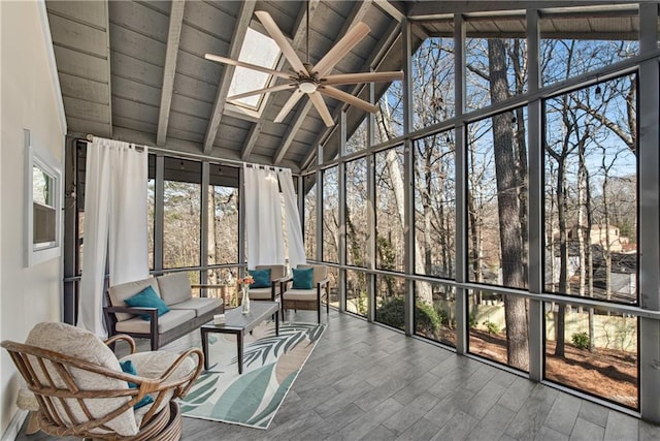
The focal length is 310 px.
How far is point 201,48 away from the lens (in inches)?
164

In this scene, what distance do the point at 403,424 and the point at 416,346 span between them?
5.61ft

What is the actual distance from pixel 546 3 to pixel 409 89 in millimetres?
1746

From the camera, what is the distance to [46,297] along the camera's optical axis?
3.34 meters

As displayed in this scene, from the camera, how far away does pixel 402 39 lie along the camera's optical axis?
4.50 m

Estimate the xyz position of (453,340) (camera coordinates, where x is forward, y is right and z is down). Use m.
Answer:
(3.95, 1.59, 1.54)

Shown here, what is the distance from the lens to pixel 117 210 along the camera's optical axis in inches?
179

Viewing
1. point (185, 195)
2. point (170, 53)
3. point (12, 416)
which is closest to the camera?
point (12, 416)

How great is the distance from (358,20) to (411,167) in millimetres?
2155

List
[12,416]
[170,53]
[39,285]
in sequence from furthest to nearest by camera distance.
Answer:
[170,53], [39,285], [12,416]

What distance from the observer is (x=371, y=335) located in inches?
174

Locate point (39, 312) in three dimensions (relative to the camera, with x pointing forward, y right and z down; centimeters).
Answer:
(300, -284, 90)

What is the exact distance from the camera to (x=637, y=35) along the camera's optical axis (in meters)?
2.57

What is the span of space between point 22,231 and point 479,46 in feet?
16.0

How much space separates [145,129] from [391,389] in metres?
5.24

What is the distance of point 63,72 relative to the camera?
382 centimetres

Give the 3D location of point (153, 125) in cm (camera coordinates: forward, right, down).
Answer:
(506, -291, -156)

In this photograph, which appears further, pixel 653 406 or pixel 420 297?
pixel 420 297

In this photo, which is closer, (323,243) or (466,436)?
(466,436)

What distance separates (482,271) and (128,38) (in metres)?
5.19

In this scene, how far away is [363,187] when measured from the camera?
5457mm

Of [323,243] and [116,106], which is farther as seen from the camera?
[323,243]

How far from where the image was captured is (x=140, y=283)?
13.4ft
